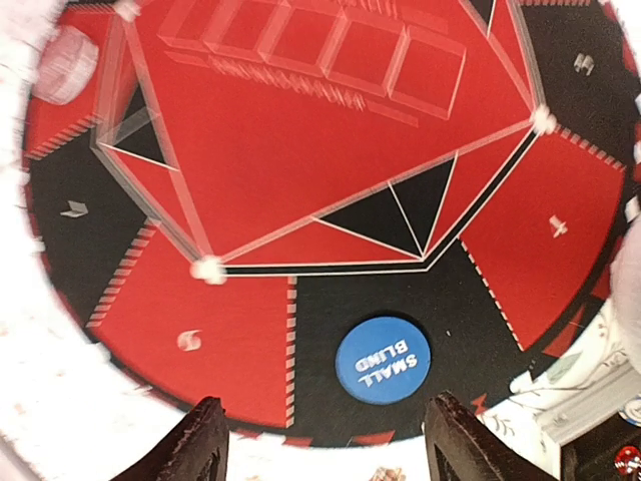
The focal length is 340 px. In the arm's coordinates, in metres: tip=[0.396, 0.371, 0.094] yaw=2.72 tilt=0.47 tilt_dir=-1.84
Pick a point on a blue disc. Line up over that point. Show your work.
Blue disc: pixel (384, 356)
Where the gripper would land: (337, 342)
Error right in the picture ≈ 0.024 m
Error up in the picture ≈ -0.009 m
Picture right, in the arm's axes = (cos(yaw), sin(yaw)) = (cos(2.72), sin(2.72)) = (-0.912, 0.409)
Picture up, in the arm's axes = (-sin(yaw), cos(yaw)) = (-0.409, -0.912)
Move = error right · picture right + error up · picture up = 0.024 · (-0.912, 0.409) + (-0.009) · (-0.409, -0.912) = (-0.018, 0.018) m
Goal = tip + move = (0.396, 0.371) + (-0.018, 0.018) = (0.378, 0.389) m
Distance to move = √((-0.018)² + 0.018²) = 0.025 m
Lined up before moving (within 0.02 m)? 0.025 ≥ 0.02, so no
